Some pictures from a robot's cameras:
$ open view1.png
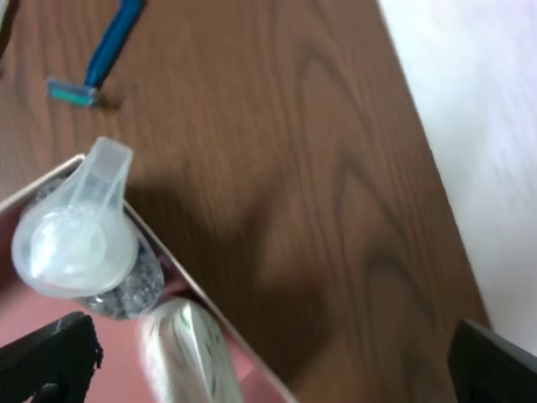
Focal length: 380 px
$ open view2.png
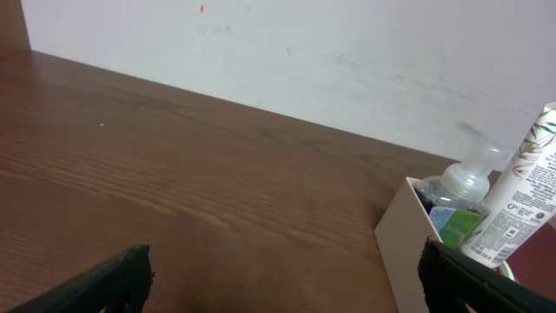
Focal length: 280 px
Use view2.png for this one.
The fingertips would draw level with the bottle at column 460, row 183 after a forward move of 0.167 m.
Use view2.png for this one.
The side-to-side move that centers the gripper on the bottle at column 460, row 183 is 0.179 m to the right.
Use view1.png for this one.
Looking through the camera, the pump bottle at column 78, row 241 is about 0.163 m away.
